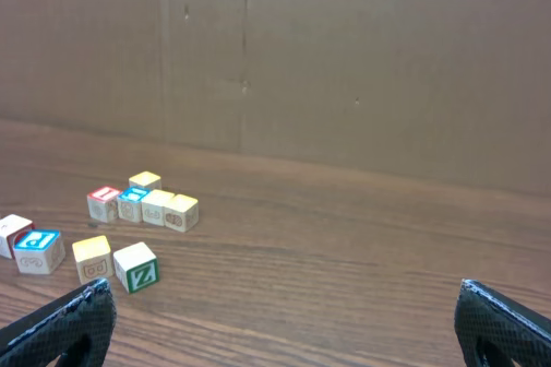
A vertical line starts at the photo's centre and slides sideways. To cross the white-and-red printed wooden cube at <103, 204> before reaching a side edge, which way should it slide, right or left?
a) right b) left
Answer: b) left
To centre the white-and-red printed wooden cube at <103, 204> in the next shot, should the wrist yaw left or right?
a) left b) right
Answer: a) left
